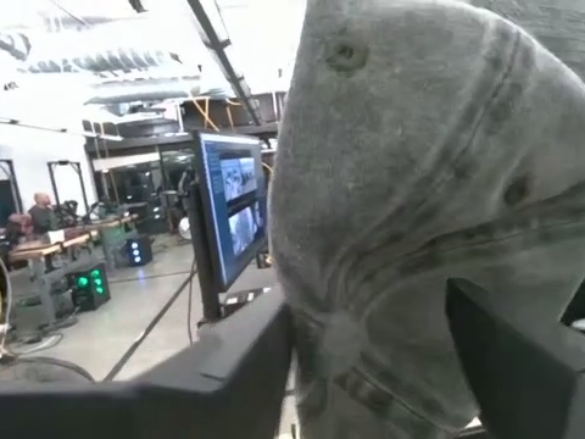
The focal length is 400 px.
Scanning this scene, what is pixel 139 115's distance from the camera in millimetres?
6119

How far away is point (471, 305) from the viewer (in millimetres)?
85

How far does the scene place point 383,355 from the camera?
0.339 ft

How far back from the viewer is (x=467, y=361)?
8.9 cm

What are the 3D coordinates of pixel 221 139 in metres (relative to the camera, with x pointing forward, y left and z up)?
(1.176, 0.204, 0.232)

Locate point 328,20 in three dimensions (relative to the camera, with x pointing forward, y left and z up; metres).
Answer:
(0.084, -0.008, 0.043)

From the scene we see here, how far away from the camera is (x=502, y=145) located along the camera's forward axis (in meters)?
0.08

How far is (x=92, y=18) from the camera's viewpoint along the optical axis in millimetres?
4635

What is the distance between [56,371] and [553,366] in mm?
2830

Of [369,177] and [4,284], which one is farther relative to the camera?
[4,284]

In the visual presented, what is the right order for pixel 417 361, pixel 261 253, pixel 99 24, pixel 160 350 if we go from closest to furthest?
pixel 417 361, pixel 261 253, pixel 160 350, pixel 99 24

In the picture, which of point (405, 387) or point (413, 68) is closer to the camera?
point (413, 68)

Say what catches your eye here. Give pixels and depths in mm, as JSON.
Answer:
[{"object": "hat", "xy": [449, 183], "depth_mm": 85}]

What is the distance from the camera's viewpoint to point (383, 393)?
4.16 inches

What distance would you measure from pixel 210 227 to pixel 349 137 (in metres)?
1.02

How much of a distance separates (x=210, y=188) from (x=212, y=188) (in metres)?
0.02

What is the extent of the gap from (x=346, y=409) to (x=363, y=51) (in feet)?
0.30

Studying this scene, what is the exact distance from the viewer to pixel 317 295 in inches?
3.83
